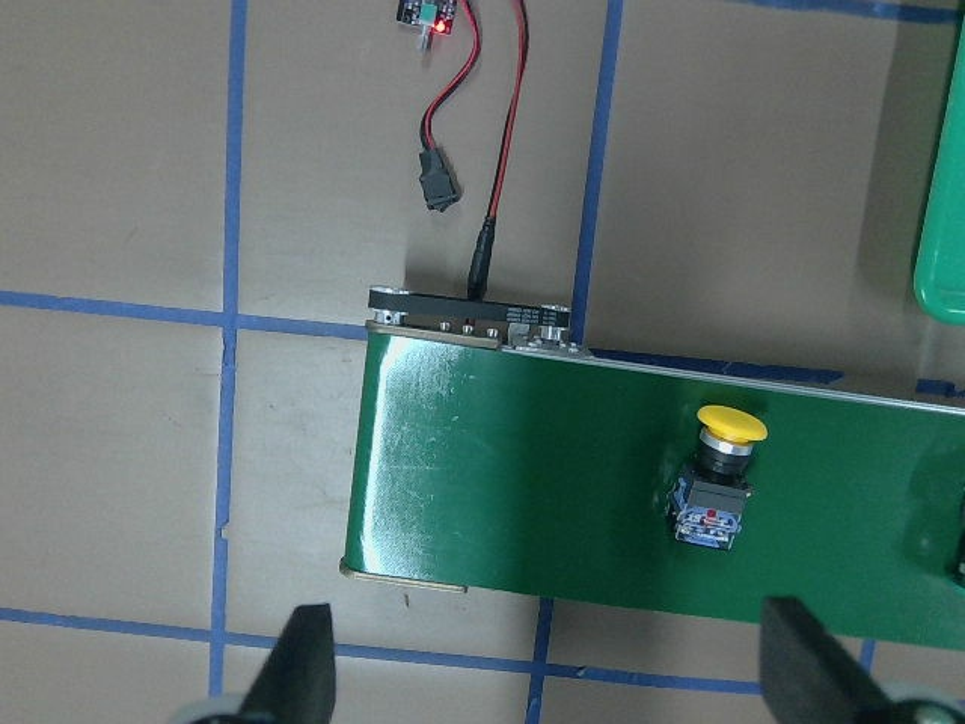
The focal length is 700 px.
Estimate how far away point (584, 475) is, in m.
0.417
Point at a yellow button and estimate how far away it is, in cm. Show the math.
Location: (732, 426)
Opposite edges: (699, 414), (766, 437)
Apparent size = √((766 - 699)² + (437 - 414)²) = 71 px
Real size ≈ 3.8 cm
Depth = focal length × real size / apparent size = 700 × 3.8 / 71 = 37.5 cm
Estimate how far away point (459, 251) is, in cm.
47.1
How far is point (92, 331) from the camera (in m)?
0.485
